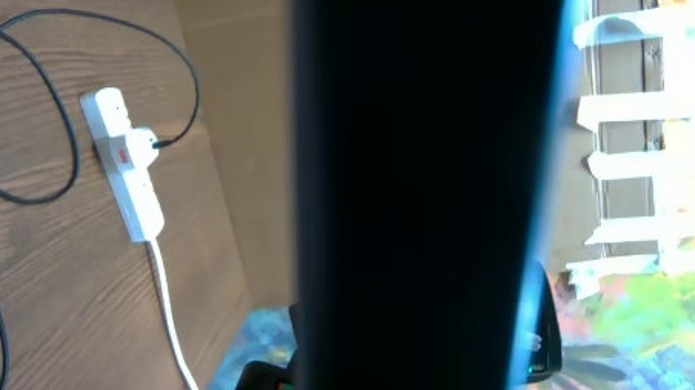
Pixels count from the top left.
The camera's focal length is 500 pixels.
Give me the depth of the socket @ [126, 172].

65.6cm.

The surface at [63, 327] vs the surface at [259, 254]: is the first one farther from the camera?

No.

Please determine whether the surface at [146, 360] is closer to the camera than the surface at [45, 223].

No.

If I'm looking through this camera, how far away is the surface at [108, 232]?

63.6cm.

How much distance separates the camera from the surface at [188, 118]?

90.9cm.

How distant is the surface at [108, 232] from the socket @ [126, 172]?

8.0cm.

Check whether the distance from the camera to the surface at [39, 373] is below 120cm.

Yes.

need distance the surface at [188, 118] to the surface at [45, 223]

41.2cm.

